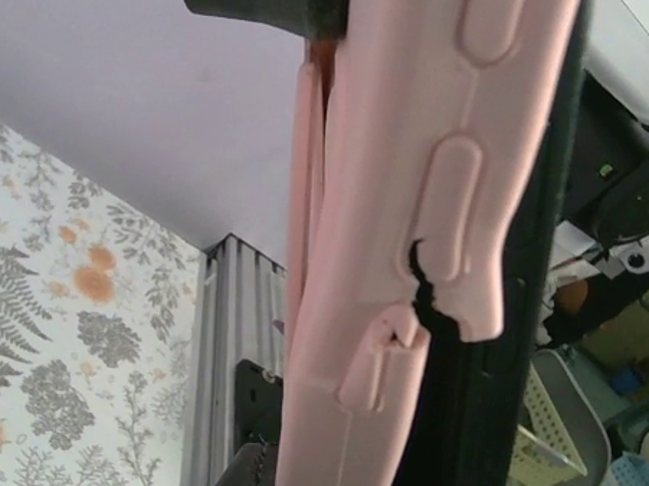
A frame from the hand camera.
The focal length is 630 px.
(1) how far is the spot at (338, 193) from the spot at (130, 176) in real life
Give it in meters.
Solution: ~0.714 m.
(2) Where along the depth axis is the spot at (478, 427), counting from the camera? Give it in meters.
Solution: ~0.074 m.
(3) What's the camera depth reading for the spot at (500, 446)? Give it in meters.
Solution: ~0.075 m.
(4) How far off is the spot at (629, 135) from whoever took this picture? Give it in meters.
Solution: ~0.378 m.
(5) Which one is less deep in the scene, the spot at (338, 193) or the spot at (36, 357)?
Solution: The spot at (338, 193).
(6) Tell me how far into the scene the spot at (130, 176) sits, measured from the camera. Give it in meters.
Solution: ~0.732 m.
(7) Let me know the depth of the spot at (557, 466). Give it in meters.
Solution: ~0.899 m.
(8) Could you work out the distance between the spot at (36, 357) and the spot at (557, 466)? Give it in meters.
Solution: ~0.743 m.
